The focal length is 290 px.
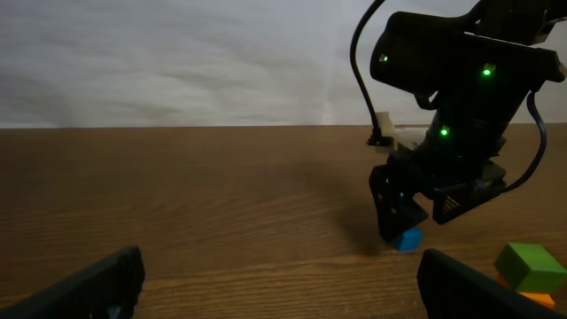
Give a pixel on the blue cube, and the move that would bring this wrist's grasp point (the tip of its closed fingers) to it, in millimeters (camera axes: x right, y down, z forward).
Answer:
[407, 238], offset (154, 58, 243)

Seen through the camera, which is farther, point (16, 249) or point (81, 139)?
point (81, 139)

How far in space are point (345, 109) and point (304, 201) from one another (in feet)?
1.070

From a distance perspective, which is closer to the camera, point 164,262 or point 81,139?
point 164,262

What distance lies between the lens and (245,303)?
27.5cm

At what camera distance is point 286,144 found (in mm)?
574

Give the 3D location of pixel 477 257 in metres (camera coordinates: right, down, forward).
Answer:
(0.245, 0.120, 0.350)

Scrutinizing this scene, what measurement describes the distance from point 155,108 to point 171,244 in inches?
13.30

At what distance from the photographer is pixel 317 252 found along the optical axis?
1.111 ft

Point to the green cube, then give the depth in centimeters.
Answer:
(531, 264), 22.2 centimeters

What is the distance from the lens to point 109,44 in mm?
497

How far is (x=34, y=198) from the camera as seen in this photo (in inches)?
14.94

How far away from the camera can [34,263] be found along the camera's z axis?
29.4 centimetres

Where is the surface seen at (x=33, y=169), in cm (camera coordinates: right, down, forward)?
(-37.3, 1.4, 43.2)

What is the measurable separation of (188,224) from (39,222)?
176 mm

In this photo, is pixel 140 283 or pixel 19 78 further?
pixel 19 78

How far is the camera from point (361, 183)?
475 mm

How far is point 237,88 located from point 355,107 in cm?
27.7

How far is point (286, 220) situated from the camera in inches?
15.10
